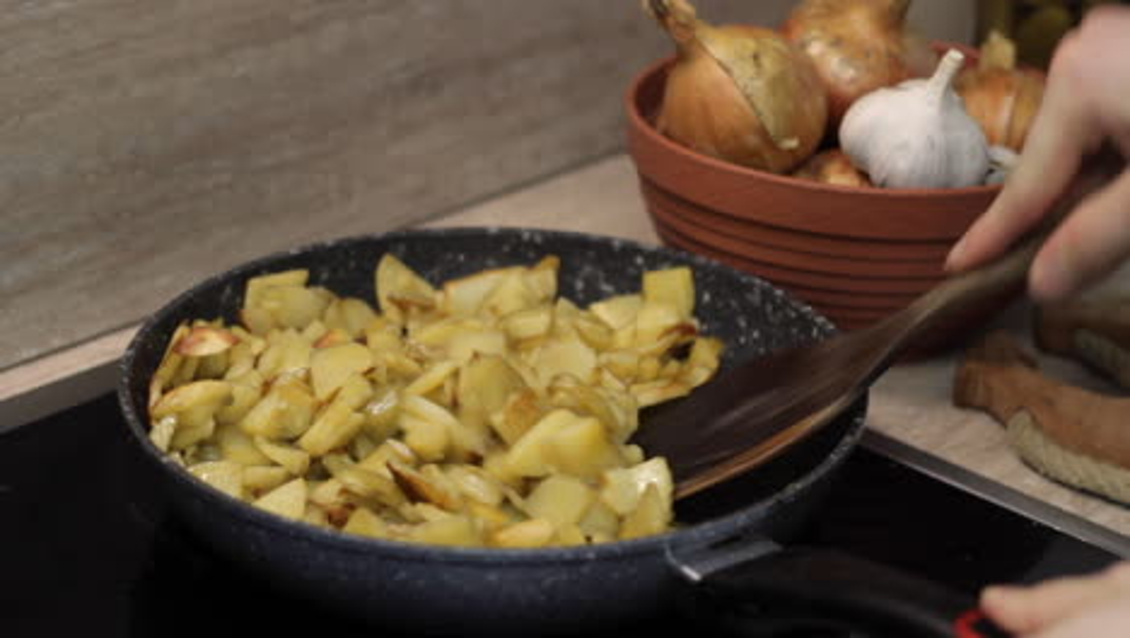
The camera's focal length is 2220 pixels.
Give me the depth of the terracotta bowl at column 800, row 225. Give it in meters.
0.923

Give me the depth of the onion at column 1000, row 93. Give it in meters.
0.969

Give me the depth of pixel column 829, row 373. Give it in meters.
0.837

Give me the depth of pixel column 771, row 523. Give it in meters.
0.761

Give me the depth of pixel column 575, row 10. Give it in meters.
1.133

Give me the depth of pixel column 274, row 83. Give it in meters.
1.007

